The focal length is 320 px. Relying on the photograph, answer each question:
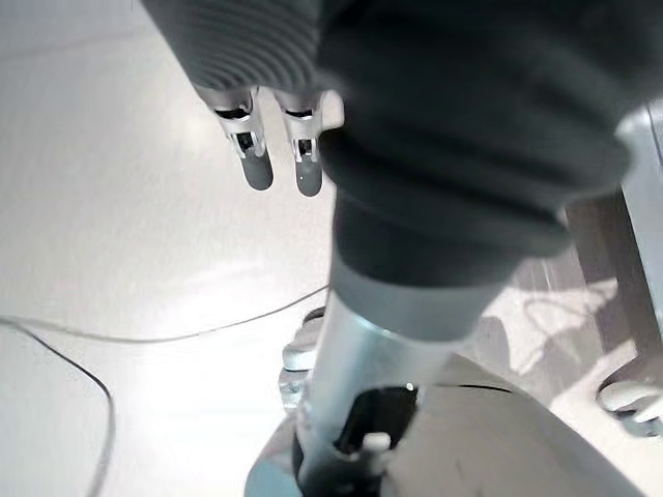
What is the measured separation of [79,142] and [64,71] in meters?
0.157

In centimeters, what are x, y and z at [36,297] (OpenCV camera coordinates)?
(-57.9, 4.4, 64.5)

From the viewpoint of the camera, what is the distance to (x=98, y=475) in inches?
25.18

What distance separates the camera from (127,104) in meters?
0.672

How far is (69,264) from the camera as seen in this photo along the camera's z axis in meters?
0.647

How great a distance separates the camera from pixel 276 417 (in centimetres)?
64.8

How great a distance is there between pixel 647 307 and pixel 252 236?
2.816ft

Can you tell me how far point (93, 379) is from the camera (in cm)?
64.5

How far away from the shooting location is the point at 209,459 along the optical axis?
63.7 cm

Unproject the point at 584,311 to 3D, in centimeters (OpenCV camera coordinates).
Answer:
(56.5, 7.8, 70.6)

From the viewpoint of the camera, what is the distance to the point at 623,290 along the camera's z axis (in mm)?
699

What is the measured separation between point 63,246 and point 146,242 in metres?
0.162

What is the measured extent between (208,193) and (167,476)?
22.48 inches

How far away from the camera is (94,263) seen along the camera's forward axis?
2.127 feet

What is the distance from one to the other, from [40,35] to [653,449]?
1.581 meters

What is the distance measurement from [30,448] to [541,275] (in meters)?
1.128

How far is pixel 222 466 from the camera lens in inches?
25.06

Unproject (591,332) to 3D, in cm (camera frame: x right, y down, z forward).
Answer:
(57.7, 12.5, 70.4)
